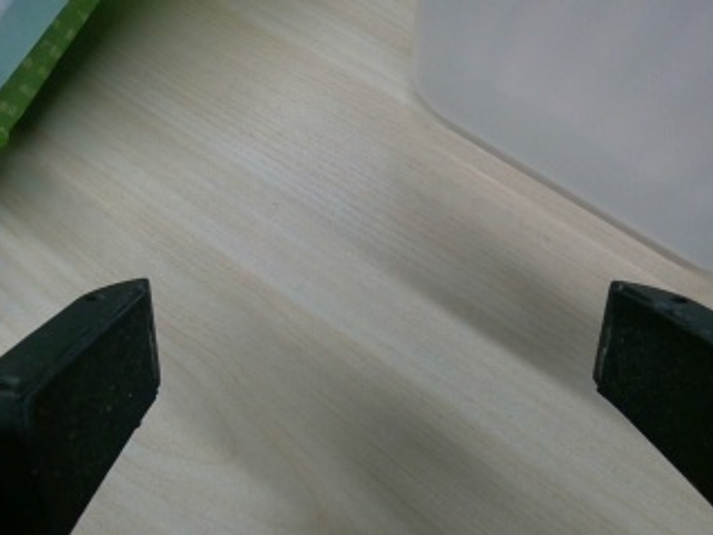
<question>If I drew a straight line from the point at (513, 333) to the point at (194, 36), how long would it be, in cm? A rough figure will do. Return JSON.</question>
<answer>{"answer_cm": 16}</answer>
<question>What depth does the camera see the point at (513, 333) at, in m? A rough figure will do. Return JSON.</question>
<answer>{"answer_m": 0.15}</answer>
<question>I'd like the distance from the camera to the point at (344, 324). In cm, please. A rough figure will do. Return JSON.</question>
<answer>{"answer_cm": 15}</answer>
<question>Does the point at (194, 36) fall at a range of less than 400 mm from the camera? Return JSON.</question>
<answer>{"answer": true}</answer>
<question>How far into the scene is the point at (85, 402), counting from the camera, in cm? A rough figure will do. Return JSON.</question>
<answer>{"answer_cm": 7}</answer>
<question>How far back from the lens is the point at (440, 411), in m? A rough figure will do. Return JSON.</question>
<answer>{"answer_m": 0.15}</answer>
